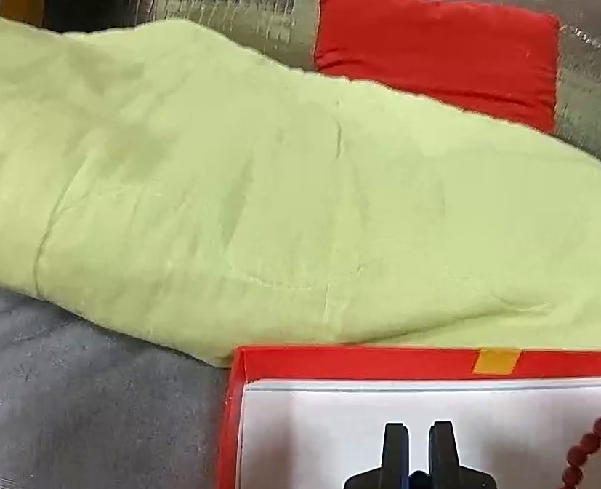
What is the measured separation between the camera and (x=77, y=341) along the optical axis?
0.229 meters

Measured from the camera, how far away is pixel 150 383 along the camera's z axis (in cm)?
21.8

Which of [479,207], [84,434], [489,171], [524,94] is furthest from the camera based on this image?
[524,94]

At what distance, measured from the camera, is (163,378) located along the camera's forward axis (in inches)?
8.73

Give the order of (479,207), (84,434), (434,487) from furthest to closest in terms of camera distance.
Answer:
(479,207) → (84,434) → (434,487)

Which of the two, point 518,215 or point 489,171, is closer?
point 518,215

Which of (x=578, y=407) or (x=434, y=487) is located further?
(x=578, y=407)

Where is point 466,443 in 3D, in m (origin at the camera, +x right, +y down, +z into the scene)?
(0.078, 0.096, 0.189)

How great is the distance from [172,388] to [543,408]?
20.2cm

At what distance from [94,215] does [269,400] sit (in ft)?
0.405

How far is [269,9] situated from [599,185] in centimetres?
61.8

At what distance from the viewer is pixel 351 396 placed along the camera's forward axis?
8.39 inches

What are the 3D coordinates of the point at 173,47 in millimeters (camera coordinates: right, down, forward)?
(-142, -206, 425)

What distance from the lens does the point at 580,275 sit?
0.251 metres

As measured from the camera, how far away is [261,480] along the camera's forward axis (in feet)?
0.564

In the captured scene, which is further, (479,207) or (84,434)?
(479,207)

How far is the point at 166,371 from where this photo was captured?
0.741ft

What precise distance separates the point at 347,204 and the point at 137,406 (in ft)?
0.501

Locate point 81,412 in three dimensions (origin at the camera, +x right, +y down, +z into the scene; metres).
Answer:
(-0.116, 0.076, 0.195)

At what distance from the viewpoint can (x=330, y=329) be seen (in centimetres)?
21.4

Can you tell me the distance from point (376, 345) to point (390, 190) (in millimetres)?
92

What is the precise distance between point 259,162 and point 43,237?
12.1 cm

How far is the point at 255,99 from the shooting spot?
12.60 inches
